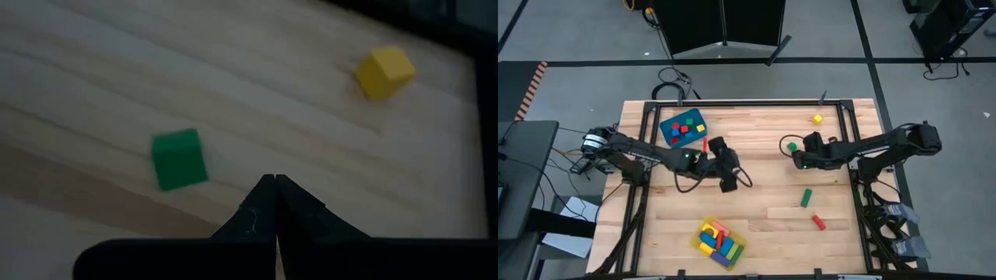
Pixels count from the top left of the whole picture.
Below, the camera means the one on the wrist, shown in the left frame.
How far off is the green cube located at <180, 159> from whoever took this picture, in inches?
The camera is 6.4 in from the green cube located at <180, 159>.

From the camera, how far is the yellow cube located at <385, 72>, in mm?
It's 195 mm away.

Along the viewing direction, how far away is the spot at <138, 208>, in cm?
Close to 15.9 cm.

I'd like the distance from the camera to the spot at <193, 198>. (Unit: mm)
I'd say 166 mm.

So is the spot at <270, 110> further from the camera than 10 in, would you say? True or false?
false

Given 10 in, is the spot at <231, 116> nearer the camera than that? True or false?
true

